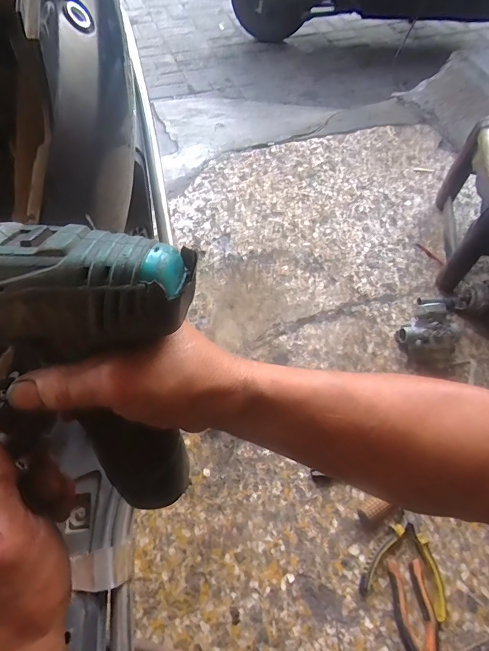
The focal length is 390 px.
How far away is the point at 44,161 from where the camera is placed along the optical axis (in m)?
0.298

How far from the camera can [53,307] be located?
175mm

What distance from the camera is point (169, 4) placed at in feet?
6.716

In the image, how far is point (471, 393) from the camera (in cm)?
25.3

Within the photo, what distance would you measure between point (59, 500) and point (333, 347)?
2.120 feet

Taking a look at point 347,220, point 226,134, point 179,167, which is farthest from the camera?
point 226,134

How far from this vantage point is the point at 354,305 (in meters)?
0.866

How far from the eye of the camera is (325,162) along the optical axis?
1128 millimetres

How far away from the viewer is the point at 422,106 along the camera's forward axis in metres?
1.283

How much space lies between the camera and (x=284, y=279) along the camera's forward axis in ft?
2.953

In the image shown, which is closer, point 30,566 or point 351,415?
point 30,566

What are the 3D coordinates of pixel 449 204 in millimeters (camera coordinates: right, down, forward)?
(535, -318, 1019)

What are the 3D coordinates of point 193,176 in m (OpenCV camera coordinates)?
(-0.144, -0.420, 1.095)

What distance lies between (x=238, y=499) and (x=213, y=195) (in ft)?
2.485

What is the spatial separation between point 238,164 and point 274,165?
0.349ft

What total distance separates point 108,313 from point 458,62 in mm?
1622

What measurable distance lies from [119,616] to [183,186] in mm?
953

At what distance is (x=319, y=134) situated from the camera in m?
1.204

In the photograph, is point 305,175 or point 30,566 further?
point 305,175

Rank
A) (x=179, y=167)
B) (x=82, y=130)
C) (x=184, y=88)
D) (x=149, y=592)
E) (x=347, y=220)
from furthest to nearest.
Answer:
(x=184, y=88) → (x=179, y=167) → (x=347, y=220) → (x=149, y=592) → (x=82, y=130)

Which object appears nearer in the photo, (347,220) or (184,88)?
(347,220)

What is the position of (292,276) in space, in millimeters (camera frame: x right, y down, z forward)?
(112, -115, 905)

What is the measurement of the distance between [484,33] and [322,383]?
2.392m
